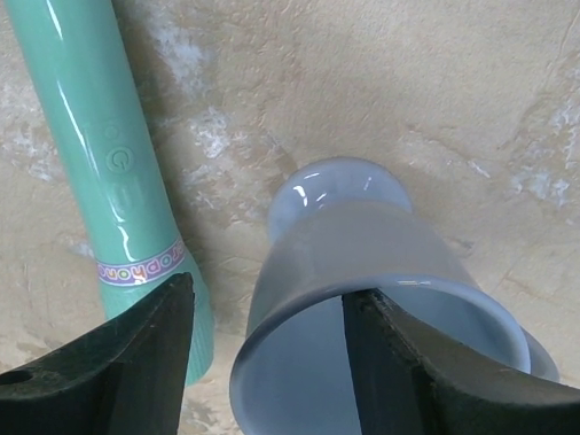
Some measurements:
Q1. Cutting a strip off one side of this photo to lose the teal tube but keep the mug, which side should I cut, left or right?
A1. left

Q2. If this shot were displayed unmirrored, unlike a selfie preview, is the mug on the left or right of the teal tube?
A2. right

